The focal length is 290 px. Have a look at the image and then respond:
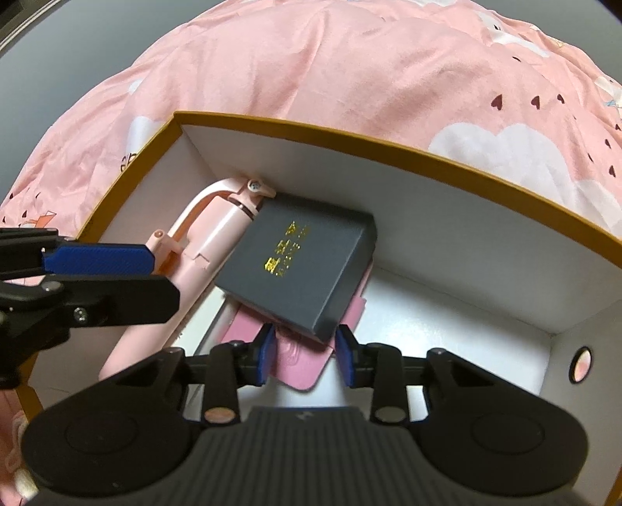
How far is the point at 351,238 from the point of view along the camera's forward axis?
0.494ft

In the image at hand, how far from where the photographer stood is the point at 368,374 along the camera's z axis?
92 mm

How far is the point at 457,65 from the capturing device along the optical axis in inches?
6.71

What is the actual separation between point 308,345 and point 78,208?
0.27 meters

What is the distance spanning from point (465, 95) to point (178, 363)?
24.2 cm

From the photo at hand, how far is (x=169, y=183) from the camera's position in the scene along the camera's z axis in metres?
0.17

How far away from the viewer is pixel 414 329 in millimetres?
177

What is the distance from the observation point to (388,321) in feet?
0.60

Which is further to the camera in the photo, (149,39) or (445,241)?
(149,39)

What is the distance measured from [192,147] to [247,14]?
0.24 m

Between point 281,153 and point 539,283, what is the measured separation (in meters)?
0.15

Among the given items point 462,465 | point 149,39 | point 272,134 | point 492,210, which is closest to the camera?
point 462,465

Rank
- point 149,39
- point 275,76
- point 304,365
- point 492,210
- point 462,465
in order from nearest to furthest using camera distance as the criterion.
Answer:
point 462,465 < point 492,210 < point 304,365 < point 275,76 < point 149,39

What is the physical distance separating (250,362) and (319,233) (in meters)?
0.09

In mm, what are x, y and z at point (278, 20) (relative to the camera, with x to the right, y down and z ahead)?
(-31, -268, 239)

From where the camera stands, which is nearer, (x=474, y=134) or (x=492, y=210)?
(x=492, y=210)

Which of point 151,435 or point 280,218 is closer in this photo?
point 151,435

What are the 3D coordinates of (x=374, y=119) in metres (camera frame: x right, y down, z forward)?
(0.051, -0.105, 0.193)

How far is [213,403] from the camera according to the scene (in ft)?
0.20

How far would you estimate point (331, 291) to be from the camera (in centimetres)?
14.1

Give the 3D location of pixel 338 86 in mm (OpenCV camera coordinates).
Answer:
(25, -137, 198)

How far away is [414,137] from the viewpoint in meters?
0.19

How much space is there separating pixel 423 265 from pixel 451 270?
0.02 meters
